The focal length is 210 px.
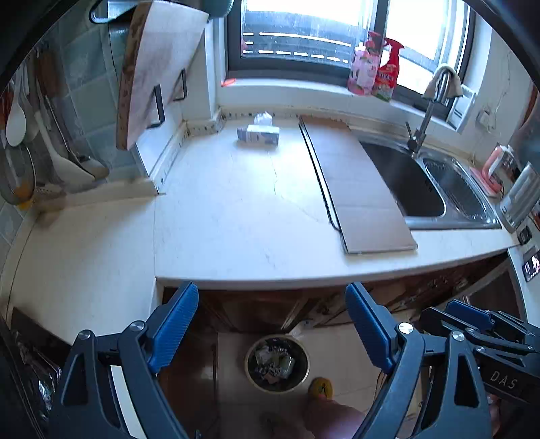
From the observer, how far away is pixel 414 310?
3.176 feet

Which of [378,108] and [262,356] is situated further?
[262,356]

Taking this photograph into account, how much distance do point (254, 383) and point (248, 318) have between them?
283 mm

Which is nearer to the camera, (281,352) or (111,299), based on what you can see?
(111,299)

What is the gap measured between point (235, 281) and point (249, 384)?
2.582 ft

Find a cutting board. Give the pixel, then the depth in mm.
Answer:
[152,68], 195 mm

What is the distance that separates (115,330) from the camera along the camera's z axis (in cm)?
22.6

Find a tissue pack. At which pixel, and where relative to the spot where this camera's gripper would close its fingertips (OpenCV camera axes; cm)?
(258, 132), offset (-2.7, -28.0, 36.1)

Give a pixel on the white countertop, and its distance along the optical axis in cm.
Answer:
[236,220], 36.1 cm

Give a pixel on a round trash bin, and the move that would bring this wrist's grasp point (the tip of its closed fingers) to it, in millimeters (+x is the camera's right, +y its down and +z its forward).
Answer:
(277, 368), offset (37, 575, 628)

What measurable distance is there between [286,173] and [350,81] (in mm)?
496

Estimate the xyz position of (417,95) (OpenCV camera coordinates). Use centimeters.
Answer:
(66.9, -59.7, 61.0)

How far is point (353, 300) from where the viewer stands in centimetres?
9.9

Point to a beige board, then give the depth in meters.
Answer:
[357, 188], 0.417 meters

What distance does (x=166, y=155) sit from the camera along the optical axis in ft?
1.37

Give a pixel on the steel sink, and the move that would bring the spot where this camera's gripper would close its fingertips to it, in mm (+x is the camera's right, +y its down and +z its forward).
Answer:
(431, 182), offset (537, -185, 386)

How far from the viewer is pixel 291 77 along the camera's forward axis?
0.61m

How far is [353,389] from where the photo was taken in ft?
2.41

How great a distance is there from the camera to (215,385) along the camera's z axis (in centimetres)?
67.8

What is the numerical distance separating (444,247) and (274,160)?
0.45 meters

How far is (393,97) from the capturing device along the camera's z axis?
0.64 m

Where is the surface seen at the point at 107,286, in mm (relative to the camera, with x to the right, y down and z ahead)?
(-276, 100, 266)

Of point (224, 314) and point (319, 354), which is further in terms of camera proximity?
point (319, 354)
